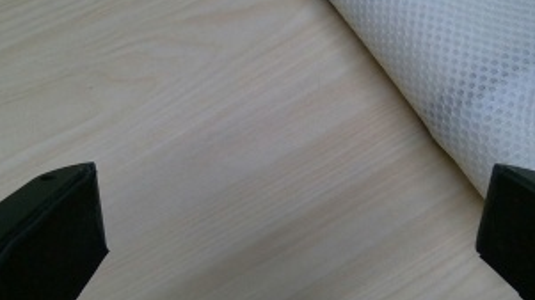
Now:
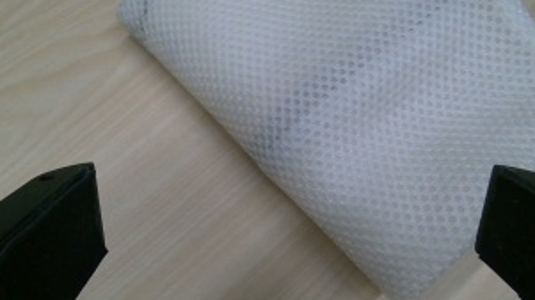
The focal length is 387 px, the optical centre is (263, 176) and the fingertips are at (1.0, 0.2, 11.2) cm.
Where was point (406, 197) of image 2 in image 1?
out of view
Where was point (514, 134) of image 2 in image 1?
out of view
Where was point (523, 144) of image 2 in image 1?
out of view
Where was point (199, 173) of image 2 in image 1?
[366, 126]
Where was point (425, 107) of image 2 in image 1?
out of view
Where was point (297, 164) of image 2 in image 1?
[473, 138]
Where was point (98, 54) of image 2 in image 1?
out of view
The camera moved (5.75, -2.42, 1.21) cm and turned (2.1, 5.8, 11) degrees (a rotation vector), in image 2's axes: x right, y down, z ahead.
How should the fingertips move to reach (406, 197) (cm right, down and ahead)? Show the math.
Match in image 1: out of view, so can't triangulate
Depth by eye ~ 15.3 cm
Right of the camera = (x - centre x) * depth / focal length = (406 - 263) * 15.3 / 387 = 5.7 cm
Down from the camera = (y - centre y) * depth / focal length = (197 - 176) * 15.3 / 387 = 0.8 cm
From the fingertips = (right, down, depth) - fingertips = (5.7, 0.8, 15.3) - (1.0, 0.2, 11.2) = (4.7, 0.6, 4.1) cm
Between the fingers? no
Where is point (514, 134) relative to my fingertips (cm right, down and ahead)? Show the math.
Match in image 1: out of view, so can't triangulate
Depth by eye ~ 15.6 cm
Right of the camera = (x - centre x) * depth / focal length = (514 - 263) * 15.6 / 387 = 10.1 cm
Down from the camera = (y - centre y) * depth / focal length = (134 - 176) * 15.6 / 387 = -1.7 cm
From the fingertips = (right, down, depth) - fingertips = (10.1, -1.7, 15.6) - (1.0, 0.2, 11.2) = (9.1, -1.9, 4.4) cm
Between the fingers? no
